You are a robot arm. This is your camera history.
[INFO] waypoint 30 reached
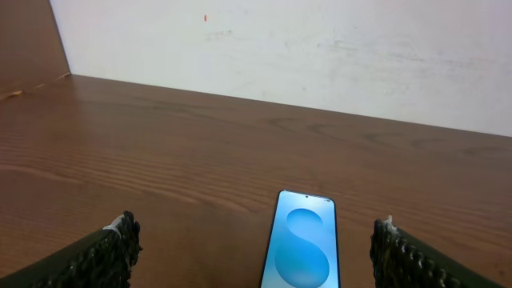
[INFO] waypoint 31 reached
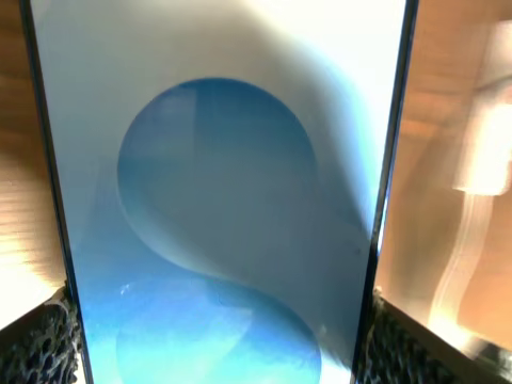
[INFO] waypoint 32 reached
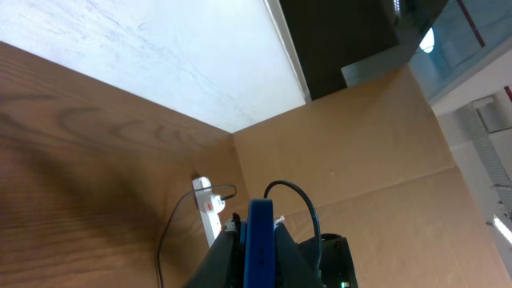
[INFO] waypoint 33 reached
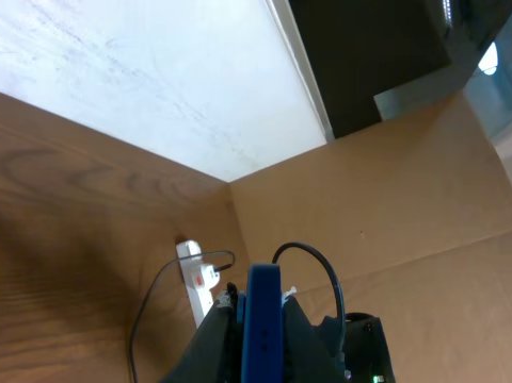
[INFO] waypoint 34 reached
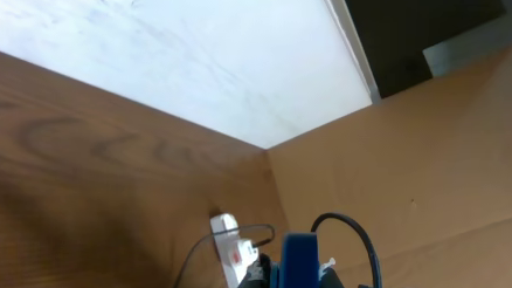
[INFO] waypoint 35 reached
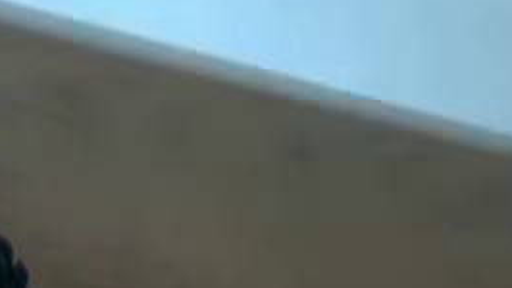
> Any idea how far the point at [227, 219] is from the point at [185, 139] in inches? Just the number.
3.6
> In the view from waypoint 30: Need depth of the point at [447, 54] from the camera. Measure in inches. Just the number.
20.5
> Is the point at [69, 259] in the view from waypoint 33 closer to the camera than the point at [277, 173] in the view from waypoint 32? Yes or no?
Yes.
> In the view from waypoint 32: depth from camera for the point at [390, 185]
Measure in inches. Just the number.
37.2
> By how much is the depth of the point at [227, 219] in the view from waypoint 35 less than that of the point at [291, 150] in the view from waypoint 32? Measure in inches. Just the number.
24.2
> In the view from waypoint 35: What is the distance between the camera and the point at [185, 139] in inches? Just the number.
21.0
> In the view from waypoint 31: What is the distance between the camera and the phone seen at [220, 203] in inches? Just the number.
3.1
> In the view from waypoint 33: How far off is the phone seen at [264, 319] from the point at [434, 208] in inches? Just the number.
39.7
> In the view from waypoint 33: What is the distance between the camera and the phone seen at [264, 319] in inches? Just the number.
3.0
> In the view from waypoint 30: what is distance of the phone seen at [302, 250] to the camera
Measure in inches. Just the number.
10.9
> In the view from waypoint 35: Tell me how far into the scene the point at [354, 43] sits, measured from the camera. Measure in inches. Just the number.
24.1
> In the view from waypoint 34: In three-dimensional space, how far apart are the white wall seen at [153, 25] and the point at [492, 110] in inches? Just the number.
33.3
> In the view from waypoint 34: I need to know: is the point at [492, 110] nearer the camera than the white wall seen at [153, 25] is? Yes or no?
No.
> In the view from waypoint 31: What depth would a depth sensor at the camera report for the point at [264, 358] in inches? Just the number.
3.7
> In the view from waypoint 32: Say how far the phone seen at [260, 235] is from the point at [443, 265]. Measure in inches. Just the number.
42.0
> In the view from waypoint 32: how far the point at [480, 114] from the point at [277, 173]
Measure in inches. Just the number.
109.7
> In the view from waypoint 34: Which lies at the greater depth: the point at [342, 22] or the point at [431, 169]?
point at [431, 169]
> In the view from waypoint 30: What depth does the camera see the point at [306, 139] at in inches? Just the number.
19.2
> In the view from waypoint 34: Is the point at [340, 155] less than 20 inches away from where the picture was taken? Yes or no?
No.
